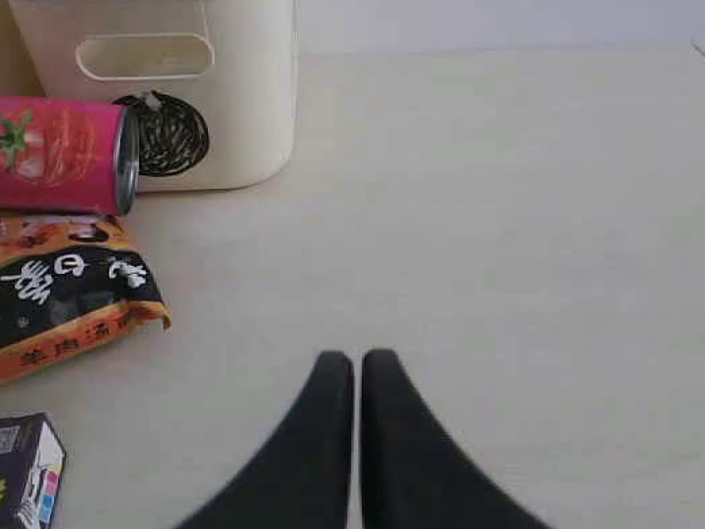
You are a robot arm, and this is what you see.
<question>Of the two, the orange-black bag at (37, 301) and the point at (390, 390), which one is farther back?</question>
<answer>The orange-black bag at (37, 301).</answer>
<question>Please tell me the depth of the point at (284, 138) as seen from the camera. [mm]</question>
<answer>480 millimeters.</answer>
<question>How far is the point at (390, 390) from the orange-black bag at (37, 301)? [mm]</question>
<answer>277 millimeters.</answer>
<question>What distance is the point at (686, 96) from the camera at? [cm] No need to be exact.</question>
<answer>56 centimeters.</answer>
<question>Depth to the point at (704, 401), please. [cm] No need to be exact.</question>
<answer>32 centimeters.</answer>
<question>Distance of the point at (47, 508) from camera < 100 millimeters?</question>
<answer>No.</answer>
